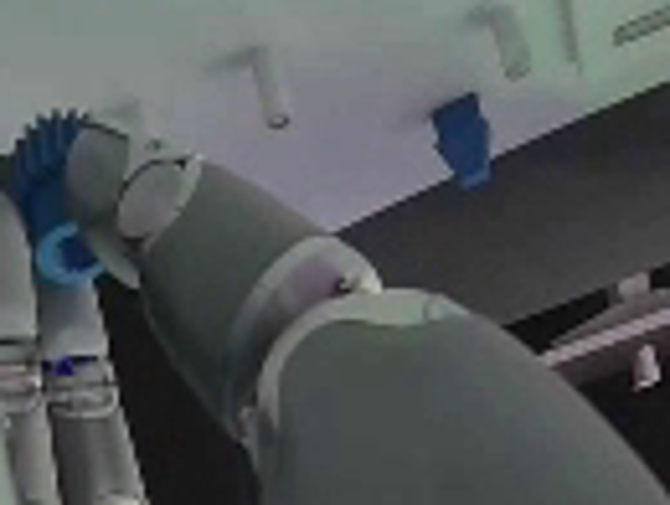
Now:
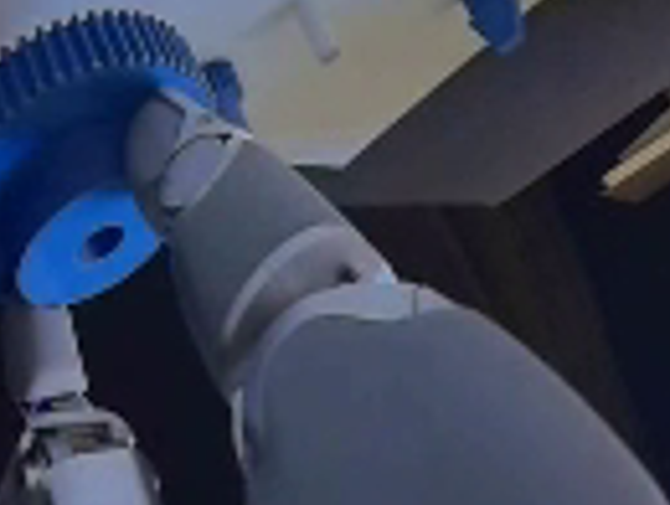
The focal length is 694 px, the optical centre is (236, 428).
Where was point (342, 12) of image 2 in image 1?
[302, 84]
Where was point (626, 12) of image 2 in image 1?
[592, 192]
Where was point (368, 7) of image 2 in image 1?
[331, 89]
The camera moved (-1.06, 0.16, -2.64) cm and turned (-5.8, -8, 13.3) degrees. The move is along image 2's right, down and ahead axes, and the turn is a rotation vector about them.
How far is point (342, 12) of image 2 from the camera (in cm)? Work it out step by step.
In image 1: (302, 84)
Lens distortion: too large to triangulate
Estimated depth ≈ 22.0 cm
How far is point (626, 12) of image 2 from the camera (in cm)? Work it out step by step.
In image 1: (592, 192)
Lens distortion: too large to triangulate
Estimated depth ≈ 34.6 cm
